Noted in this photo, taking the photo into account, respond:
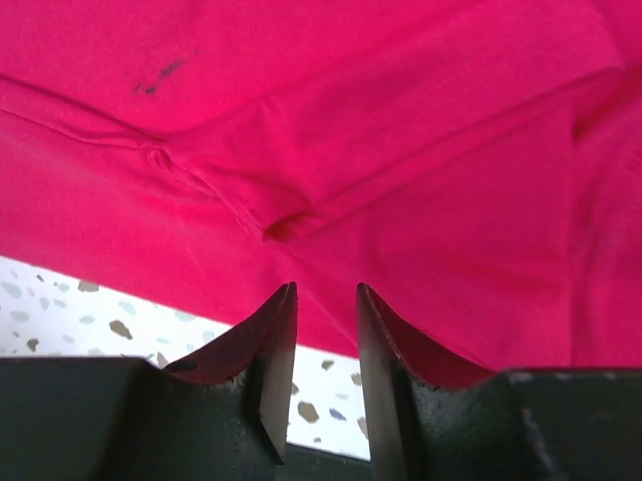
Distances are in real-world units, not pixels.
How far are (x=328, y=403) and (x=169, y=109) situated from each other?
0.195m

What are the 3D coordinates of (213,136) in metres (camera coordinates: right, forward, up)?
(-0.054, 0.183, 0.051)

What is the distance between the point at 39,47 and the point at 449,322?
0.813ft

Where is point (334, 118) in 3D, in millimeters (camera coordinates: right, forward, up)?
(2, 168, 55)

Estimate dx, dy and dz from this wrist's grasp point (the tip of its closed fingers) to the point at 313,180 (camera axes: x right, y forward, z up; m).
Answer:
(-0.006, 0.031, 0.048)

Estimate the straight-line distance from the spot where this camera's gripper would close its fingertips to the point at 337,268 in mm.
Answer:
45

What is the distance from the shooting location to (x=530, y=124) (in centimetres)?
14.6

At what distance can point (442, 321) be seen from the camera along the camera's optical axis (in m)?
0.193

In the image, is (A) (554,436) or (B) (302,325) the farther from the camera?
(B) (302,325)

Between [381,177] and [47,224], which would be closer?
[381,177]

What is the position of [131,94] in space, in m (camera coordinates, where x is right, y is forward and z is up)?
(-0.099, 0.195, 0.076)

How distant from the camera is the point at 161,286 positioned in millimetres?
244

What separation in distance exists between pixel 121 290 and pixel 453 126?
22.4 cm

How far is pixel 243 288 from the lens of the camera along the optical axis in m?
0.225

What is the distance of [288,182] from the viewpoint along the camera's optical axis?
18.4cm

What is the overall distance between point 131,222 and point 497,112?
0.200 m

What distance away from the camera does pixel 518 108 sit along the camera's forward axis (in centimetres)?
14.5

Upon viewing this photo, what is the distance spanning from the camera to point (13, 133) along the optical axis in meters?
0.227

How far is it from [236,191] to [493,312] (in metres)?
0.132

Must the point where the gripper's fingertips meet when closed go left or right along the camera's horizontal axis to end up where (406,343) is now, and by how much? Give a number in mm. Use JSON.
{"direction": "right", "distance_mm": 19}

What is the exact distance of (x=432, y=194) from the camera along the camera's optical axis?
0.170m

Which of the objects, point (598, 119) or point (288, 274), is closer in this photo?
point (598, 119)

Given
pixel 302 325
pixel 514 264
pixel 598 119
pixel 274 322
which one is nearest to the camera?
pixel 274 322

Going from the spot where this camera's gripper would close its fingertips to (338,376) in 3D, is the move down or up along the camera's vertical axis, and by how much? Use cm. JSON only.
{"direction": "down", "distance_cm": 6.1}

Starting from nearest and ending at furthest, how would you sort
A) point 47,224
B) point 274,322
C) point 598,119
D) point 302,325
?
point 274,322 < point 598,119 < point 302,325 < point 47,224

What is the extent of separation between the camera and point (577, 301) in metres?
0.171

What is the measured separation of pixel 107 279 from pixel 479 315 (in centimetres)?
22.9
